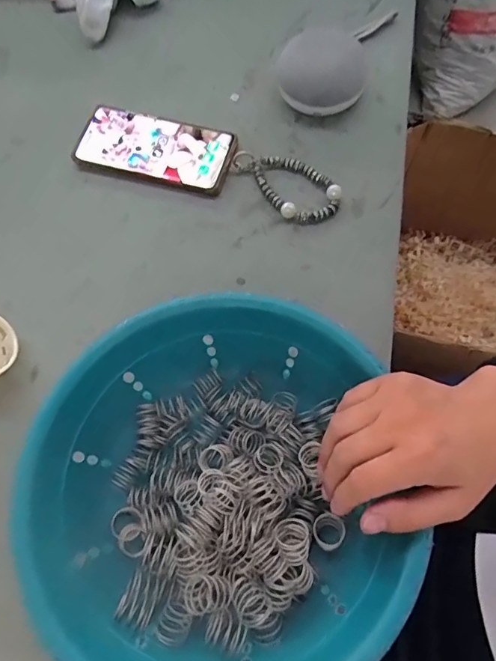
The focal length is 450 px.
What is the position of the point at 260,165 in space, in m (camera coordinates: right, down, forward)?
(0.014, -0.175, 0.487)

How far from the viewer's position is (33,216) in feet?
1.58

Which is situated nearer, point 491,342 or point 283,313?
point 283,313

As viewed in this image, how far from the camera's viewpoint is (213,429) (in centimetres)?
36.9

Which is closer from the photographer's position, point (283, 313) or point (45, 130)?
point (283, 313)

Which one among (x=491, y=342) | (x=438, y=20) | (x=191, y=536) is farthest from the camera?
(x=438, y=20)

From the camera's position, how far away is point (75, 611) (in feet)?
0.92

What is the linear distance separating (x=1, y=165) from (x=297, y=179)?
32.6 cm

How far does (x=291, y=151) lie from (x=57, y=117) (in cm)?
26.7

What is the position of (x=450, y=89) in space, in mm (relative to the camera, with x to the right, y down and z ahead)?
(528, -627, 1188)

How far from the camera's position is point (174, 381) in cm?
39.7

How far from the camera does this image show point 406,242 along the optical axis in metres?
1.10

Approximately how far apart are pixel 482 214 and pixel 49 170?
89.6 cm

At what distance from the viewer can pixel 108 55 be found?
56.7 cm

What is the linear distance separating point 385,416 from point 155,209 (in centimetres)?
32.8

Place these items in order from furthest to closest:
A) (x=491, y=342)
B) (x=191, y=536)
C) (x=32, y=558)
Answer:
(x=491, y=342) → (x=191, y=536) → (x=32, y=558)

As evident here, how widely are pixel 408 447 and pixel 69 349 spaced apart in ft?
1.06

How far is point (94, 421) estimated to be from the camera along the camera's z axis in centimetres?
36.6

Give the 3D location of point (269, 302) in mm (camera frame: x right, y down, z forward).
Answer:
(17, -21, 344)

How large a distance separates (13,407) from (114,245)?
185 mm

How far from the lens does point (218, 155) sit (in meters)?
0.49

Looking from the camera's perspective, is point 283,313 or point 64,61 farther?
point 64,61

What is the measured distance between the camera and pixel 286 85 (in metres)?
0.50
